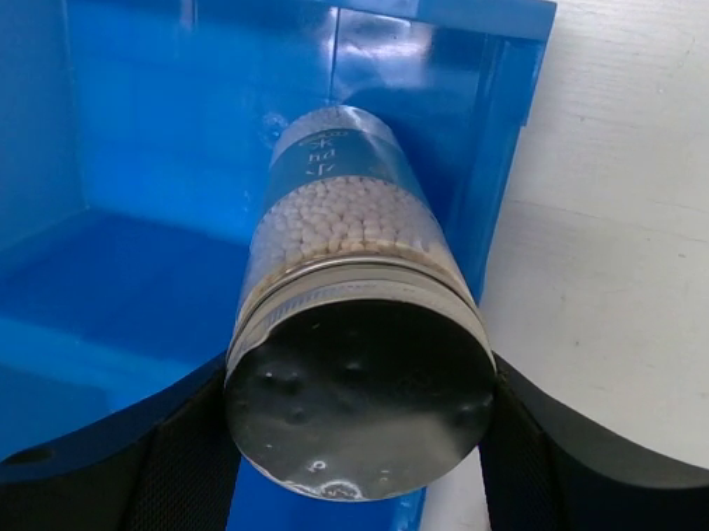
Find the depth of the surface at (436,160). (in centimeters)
Approximately 26.4 cm.
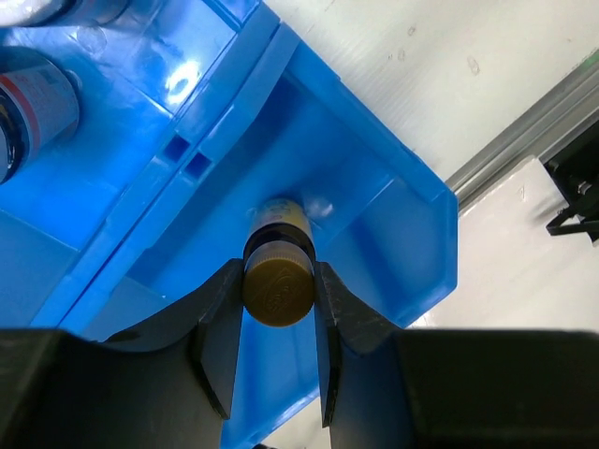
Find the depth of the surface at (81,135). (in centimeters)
Approximately 24.4 cm.
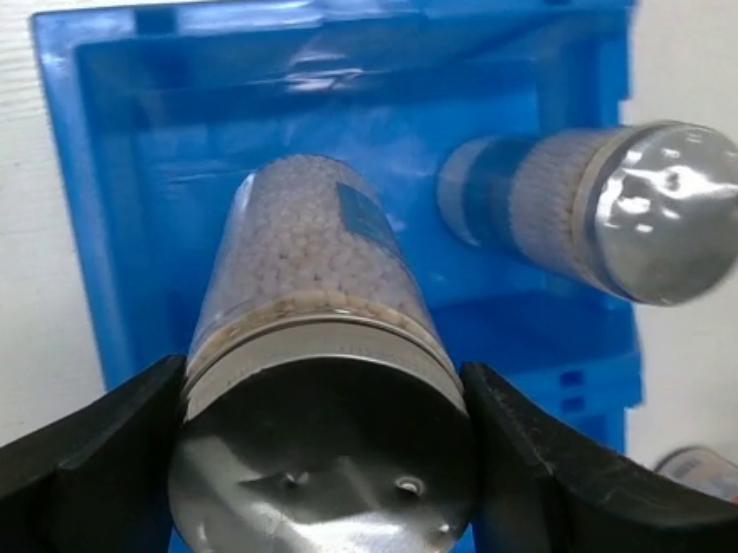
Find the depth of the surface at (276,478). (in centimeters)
Approximately 11.0 cm.
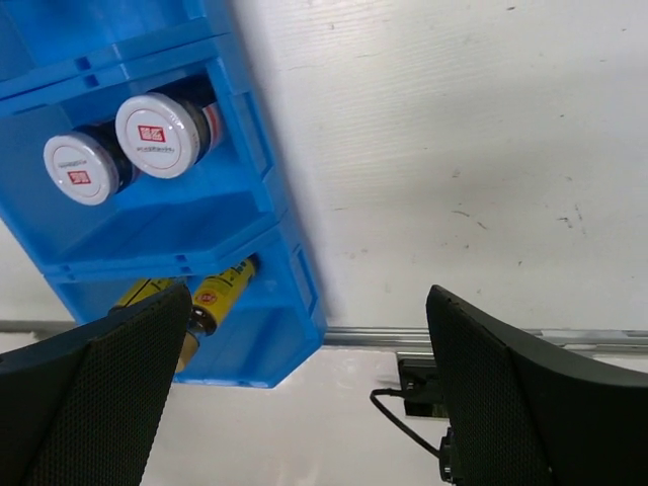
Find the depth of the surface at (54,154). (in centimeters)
Approximately 31.6 cm.
